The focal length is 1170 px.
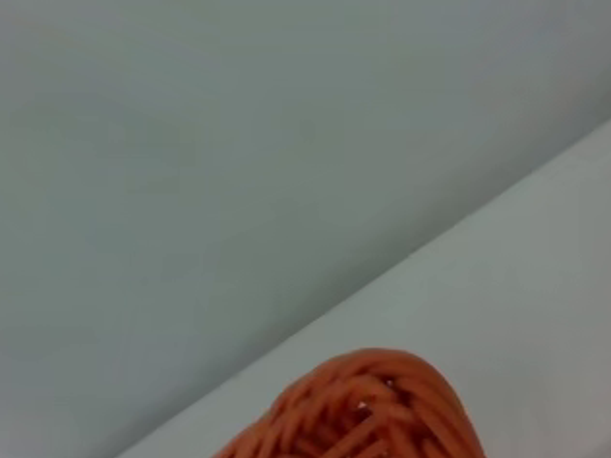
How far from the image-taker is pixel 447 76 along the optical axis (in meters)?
0.440

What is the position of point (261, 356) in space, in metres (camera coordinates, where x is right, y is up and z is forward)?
(-0.020, -0.059, 0.539)

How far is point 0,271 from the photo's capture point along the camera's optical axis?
1.656ft

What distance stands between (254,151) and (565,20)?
0.412 feet

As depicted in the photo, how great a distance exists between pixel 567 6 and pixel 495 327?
116 millimetres

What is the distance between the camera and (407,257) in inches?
19.63

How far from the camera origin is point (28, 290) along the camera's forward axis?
514mm

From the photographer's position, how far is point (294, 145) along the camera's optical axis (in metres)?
0.459

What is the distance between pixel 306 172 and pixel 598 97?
11.4cm

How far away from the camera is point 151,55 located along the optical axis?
16.89 inches

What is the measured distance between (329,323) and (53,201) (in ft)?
0.419

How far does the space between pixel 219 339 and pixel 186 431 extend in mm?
54

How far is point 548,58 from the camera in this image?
1.426ft

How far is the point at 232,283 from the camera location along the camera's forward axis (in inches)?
20.06

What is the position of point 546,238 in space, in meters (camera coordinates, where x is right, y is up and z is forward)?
(0.087, -0.003, 0.430)

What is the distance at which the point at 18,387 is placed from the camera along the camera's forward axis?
563 millimetres

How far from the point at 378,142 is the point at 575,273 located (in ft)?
0.317

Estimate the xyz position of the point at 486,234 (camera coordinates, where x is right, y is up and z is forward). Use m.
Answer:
(0.070, -0.002, 0.459)
